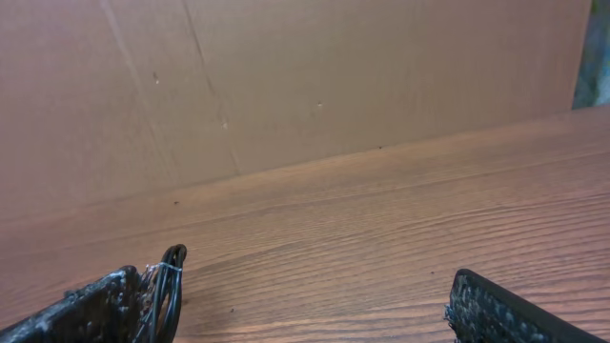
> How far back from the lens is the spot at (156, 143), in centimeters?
63.6
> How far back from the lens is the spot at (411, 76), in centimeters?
57.3
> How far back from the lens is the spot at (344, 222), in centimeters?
43.0
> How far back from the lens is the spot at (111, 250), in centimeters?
49.7
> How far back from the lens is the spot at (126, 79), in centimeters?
58.4
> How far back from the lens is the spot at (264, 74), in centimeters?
57.7
